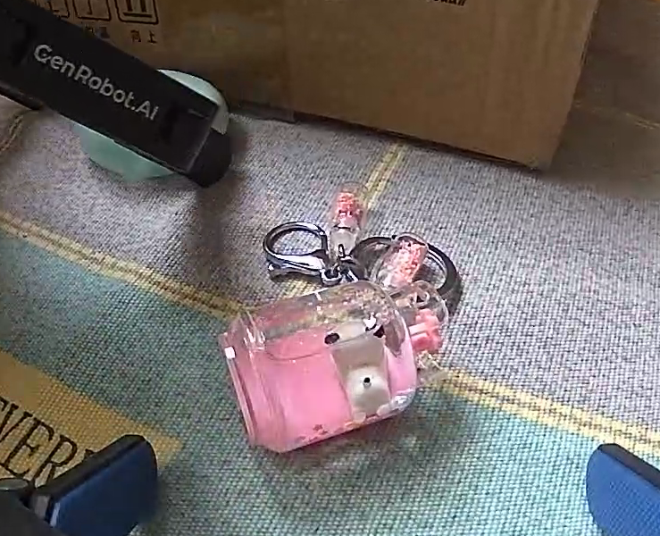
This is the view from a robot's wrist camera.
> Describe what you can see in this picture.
A small clear bottle-shaped keychain with pink liquid inside lies on a grey and green cloth with yellow stripes, with a cardboard box behind it and gripper parts at the edges.
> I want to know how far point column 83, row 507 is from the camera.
That's 10.0 cm.
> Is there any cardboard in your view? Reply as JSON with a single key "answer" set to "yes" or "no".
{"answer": "yes"}
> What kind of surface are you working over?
A patterned fabric cloth
